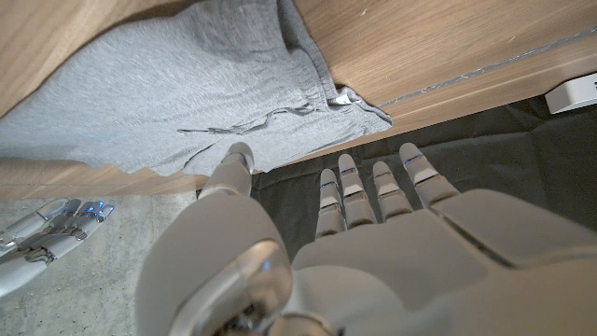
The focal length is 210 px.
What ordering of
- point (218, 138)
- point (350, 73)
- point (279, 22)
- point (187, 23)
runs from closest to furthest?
point (187, 23) < point (279, 22) < point (350, 73) < point (218, 138)

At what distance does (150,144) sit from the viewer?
0.35 meters

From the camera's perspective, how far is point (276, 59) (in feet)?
0.64

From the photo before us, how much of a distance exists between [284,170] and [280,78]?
0.56 meters

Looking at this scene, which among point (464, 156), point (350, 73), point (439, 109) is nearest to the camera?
point (350, 73)

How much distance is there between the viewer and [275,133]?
15.23 inches

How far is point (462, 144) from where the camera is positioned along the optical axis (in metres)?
0.54

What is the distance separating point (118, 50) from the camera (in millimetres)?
165

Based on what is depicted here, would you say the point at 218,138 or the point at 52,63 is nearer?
the point at 52,63

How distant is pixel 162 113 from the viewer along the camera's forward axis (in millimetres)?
265

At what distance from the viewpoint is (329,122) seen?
0.38 metres

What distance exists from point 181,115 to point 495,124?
682 mm

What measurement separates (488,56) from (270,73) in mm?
296

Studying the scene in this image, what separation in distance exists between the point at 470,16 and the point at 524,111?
458 mm

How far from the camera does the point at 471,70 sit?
0.31 meters

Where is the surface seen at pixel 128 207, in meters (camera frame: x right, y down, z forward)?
(-0.690, 0.110, 0.834)

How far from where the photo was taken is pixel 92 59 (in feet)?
0.56

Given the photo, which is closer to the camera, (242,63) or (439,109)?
(242,63)

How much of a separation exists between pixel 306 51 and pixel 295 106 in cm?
9.1

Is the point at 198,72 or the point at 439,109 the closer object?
the point at 198,72

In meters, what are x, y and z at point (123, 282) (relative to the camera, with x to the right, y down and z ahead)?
(-0.673, 0.368, 0.792)

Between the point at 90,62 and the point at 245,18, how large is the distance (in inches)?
5.44

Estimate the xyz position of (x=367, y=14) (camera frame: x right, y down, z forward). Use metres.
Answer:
(0.059, -0.132, 0.181)
